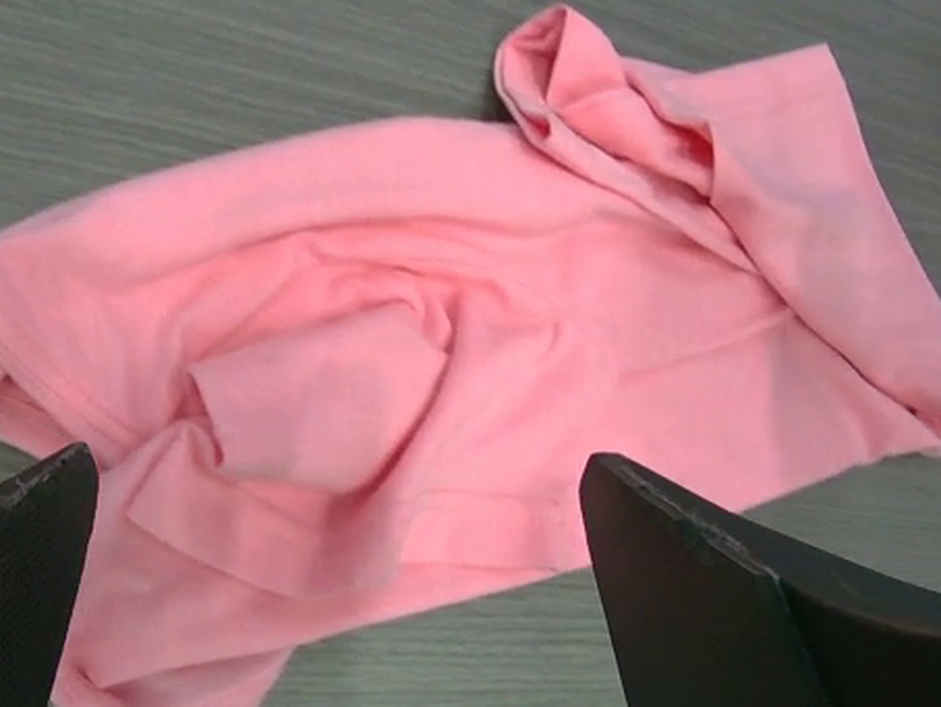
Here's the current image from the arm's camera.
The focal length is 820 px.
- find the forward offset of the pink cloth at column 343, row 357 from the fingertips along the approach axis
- 75 millimetres ahead.
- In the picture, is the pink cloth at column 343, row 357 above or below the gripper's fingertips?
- In the picture, the pink cloth at column 343, row 357 is above the gripper's fingertips.
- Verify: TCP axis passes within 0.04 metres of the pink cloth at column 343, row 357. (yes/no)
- no
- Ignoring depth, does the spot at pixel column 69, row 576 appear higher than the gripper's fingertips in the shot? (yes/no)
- No.
